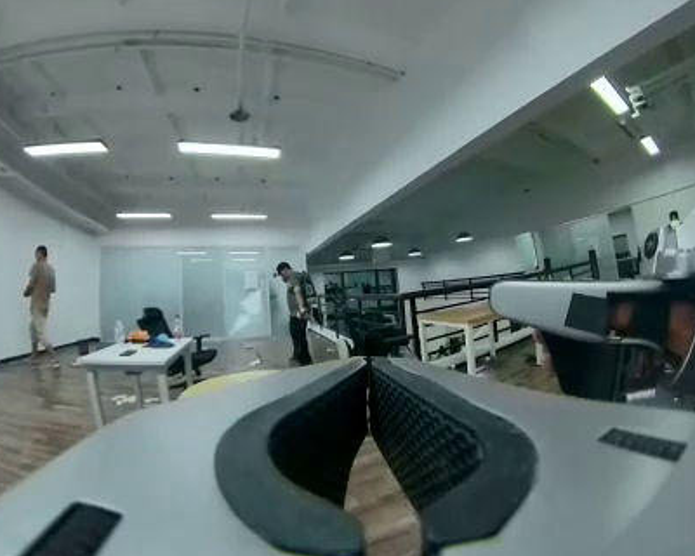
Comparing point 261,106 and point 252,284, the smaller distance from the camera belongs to point 261,106.
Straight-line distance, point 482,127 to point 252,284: six hundred fifty-three centimetres.
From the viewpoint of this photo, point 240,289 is six hundred eighty-one centimetres away.
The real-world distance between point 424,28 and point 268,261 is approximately six hundred thirty-three centimetres.
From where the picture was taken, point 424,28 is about one hundred eighty-two centimetres away.
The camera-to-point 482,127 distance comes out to one hundred sixty centimetres.
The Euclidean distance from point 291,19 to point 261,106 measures one hundred sixty-eight centimetres.
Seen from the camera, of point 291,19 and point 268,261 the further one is point 268,261.
